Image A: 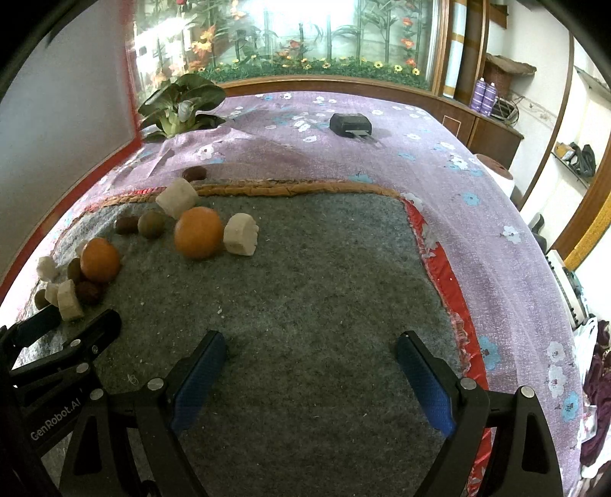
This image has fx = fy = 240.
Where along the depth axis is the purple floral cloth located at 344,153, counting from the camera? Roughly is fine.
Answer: 0.24 m
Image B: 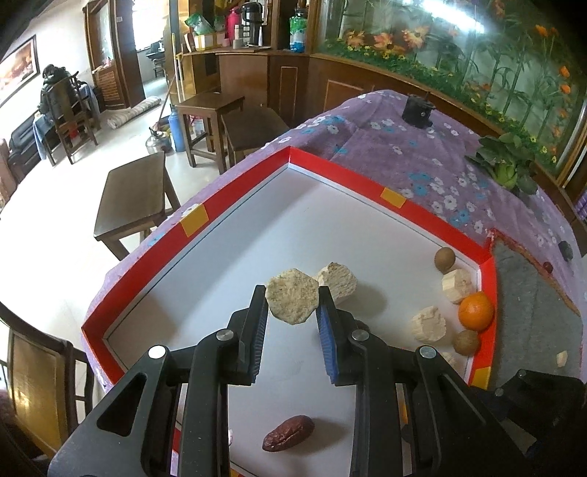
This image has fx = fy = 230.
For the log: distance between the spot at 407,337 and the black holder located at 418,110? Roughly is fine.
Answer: 0.45 m
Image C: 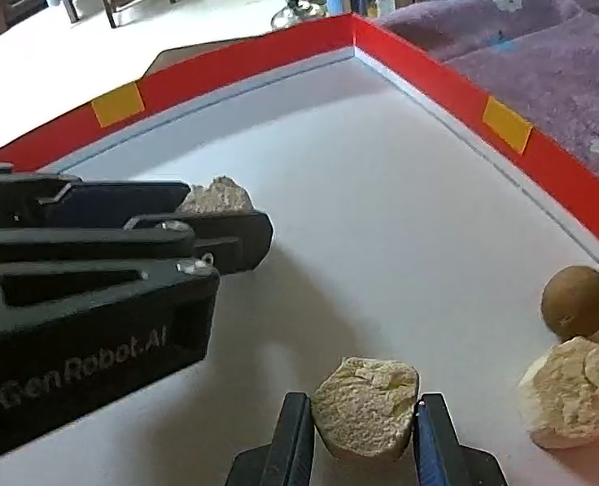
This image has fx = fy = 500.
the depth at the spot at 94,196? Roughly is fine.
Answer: 0.14 m
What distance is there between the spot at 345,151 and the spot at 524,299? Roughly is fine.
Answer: 0.10 m
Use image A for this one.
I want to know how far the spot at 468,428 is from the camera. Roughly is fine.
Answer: 0.04 m
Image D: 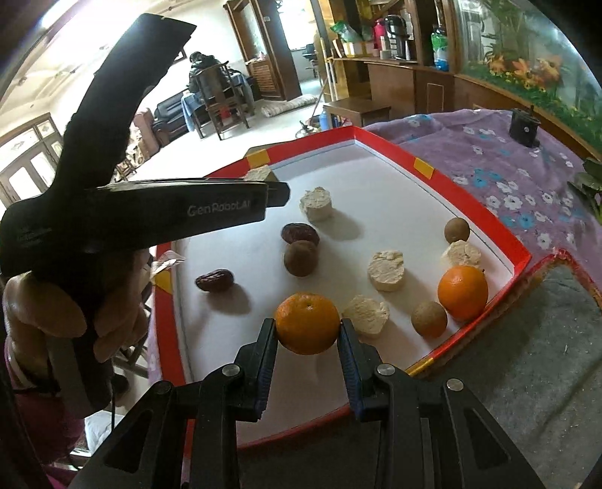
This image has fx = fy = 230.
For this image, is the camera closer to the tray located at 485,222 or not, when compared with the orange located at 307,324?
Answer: No
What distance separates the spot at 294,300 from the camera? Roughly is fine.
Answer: 0.11 m
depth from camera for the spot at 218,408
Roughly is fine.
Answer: 0.06 m
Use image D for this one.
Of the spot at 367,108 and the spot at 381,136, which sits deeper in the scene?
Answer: The spot at 367,108
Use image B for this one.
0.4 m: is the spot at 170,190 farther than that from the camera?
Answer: Yes
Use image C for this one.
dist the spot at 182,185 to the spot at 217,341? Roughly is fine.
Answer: 0.05 m
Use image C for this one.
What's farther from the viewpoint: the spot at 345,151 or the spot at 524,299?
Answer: The spot at 345,151
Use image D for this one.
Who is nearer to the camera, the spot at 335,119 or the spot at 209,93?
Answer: The spot at 335,119
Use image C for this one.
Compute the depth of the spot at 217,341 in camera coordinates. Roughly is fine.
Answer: 0.15 m
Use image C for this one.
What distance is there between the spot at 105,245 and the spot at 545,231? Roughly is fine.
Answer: 0.14 m
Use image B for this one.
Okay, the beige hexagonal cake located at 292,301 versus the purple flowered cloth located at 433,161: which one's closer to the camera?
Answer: The beige hexagonal cake
